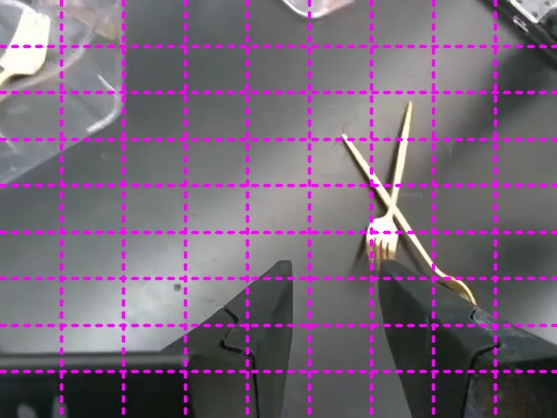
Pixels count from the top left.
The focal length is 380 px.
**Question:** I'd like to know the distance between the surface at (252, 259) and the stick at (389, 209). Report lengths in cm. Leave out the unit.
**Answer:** 13.0

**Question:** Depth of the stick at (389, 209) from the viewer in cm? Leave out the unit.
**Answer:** 32.7

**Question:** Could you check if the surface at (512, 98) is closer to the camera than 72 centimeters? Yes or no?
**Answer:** yes

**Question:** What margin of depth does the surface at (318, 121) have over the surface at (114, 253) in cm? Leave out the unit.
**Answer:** 9.4

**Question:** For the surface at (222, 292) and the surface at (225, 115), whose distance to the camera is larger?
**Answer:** surface at (225, 115)

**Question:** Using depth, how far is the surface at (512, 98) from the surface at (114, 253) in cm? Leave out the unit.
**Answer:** 48.1

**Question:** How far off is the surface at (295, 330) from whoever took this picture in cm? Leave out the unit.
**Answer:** 27.2

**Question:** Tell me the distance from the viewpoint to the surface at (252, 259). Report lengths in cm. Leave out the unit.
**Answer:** 28.7

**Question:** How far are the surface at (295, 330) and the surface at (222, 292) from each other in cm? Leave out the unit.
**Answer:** 6.0

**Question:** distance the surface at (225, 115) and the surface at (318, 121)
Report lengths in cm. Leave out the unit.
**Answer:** 8.8

